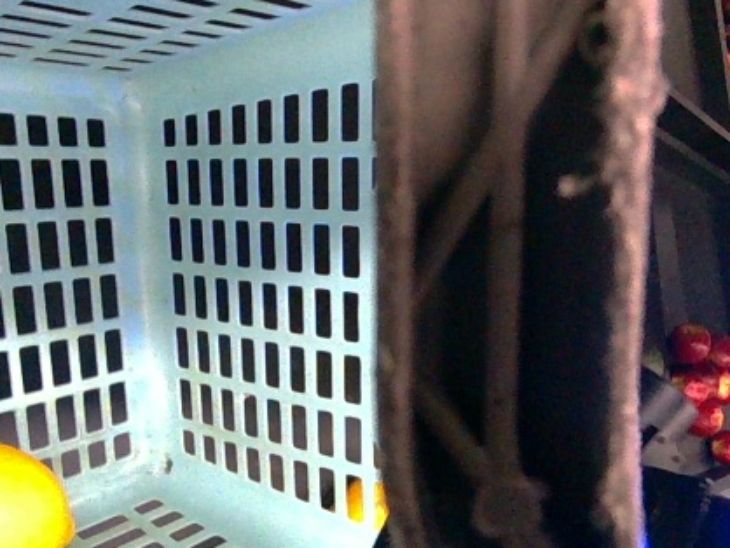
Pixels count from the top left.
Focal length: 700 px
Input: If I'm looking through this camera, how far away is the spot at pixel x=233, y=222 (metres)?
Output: approximately 0.310 metres
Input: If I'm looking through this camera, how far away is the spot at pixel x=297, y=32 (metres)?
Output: approximately 0.268 metres
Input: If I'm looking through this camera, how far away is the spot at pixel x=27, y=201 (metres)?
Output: approximately 0.306 metres
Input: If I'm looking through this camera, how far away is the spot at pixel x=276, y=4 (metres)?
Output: approximately 0.238 metres
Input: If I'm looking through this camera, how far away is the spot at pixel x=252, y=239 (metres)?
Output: approximately 0.305 metres
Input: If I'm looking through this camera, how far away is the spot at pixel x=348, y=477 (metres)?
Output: approximately 0.291 metres
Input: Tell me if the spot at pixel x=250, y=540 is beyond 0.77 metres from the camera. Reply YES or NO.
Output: NO
